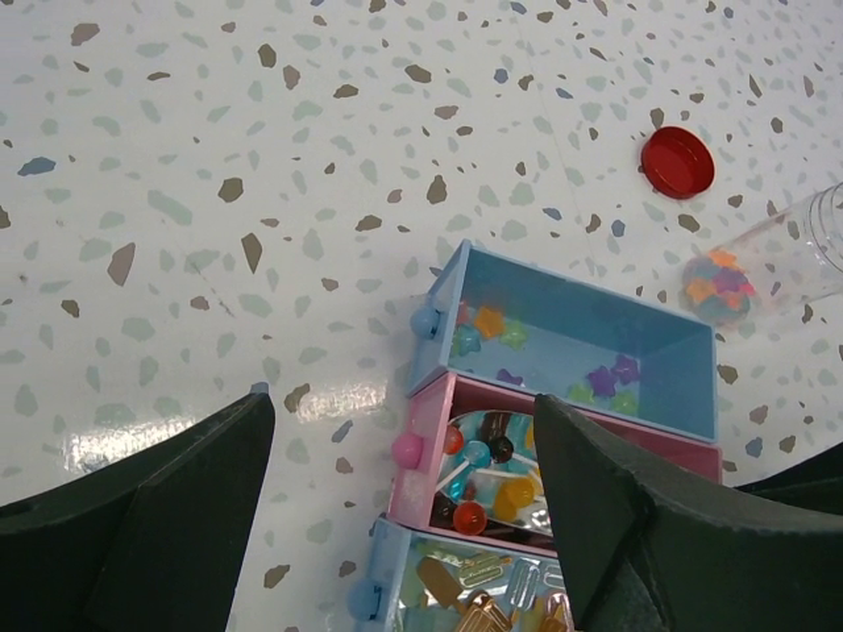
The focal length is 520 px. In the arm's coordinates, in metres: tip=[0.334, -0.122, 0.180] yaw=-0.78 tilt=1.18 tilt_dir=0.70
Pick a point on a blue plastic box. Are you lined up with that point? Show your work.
Blue plastic box: at (577, 325)
Where the gripper would land, going straight down: (347, 451)
Offset right in the image ≈ 0.147 m
Offset up in the image ≈ 0.082 m
Image right, in the arm's axes = (cos(yaw), sin(yaw)) = (cos(-0.78), sin(-0.78)) = (0.711, -0.703)
Image up, in the arm's axes = (-sin(yaw), cos(yaw)) = (0.703, 0.711)
Move = offset right · image right + offset up · image up = 0.147 · (0.711, -0.703) + 0.082 · (0.703, 0.711) = (0.162, -0.045) m
New position = tip + move = (0.334, -0.122) + (0.162, -0.045) = (0.496, -0.167) m
Distance to move = √(0.162² + (-0.045)²) = 0.168 m
Lined up (within 0.02 m)? 0.168 ≥ 0.02, so no
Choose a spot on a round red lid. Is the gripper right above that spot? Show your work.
Round red lid: at (677, 163)
Where the gripper would land, going straight down: (347, 451)
Offset right in the image ≈ 0.269 m
Offset up in the image ≈ 0.244 m
Image right, in the arm's axes = (cos(yaw), sin(yaw)) = (cos(-0.78), sin(-0.78)) = (0.711, -0.703)
Image up, in the arm's axes = (-sin(yaw), cos(yaw)) = (0.703, 0.711)
Move = offset right · image right + offset up · image up = 0.269 · (0.711, -0.703) + 0.244 · (0.703, 0.711) = (0.363, -0.016) m
New position = tip + move = (0.334, -0.122) + (0.363, -0.016) = (0.697, -0.138) m
Distance to move = √(0.363² + (-0.016)²) = 0.363 m
Lined up (within 0.02 m)? 0.363 ≥ 0.02, so no
